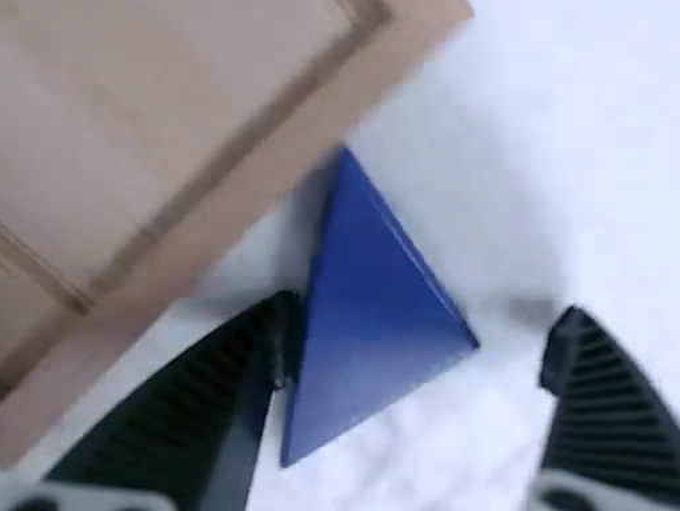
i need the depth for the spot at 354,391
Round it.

5 inches

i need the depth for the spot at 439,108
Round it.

4 inches

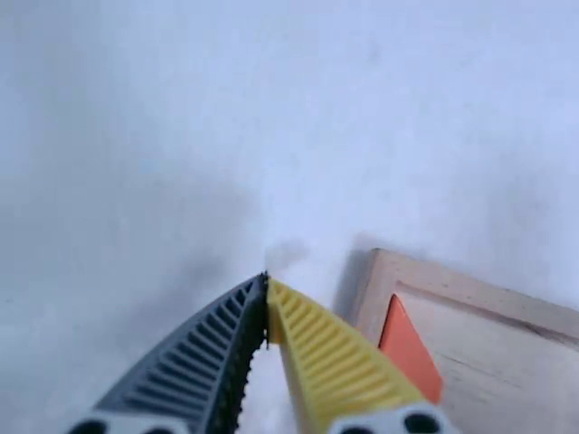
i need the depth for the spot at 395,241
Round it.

6 inches

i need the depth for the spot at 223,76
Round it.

6 inches

